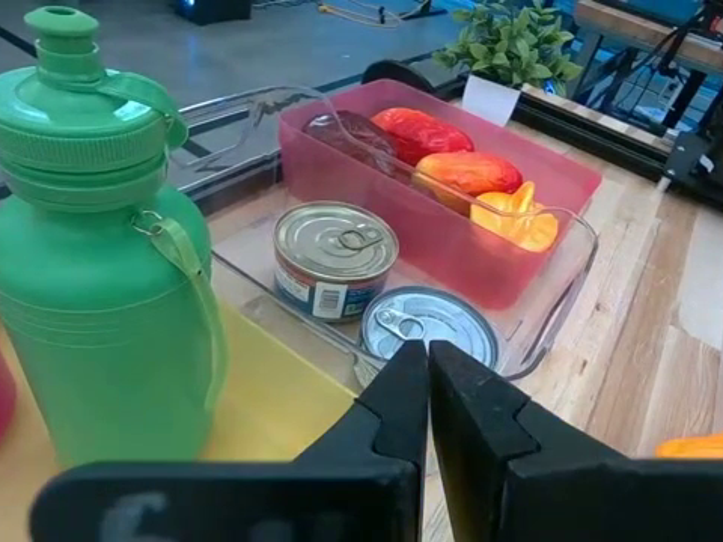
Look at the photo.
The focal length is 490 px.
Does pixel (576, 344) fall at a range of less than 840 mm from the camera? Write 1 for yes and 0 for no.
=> 1
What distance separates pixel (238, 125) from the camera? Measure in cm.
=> 240.7
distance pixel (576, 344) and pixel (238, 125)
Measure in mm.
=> 2306
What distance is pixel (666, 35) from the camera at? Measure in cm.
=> 165.3
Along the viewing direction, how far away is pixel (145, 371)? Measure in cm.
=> 18.4
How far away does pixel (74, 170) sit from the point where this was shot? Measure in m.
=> 0.139
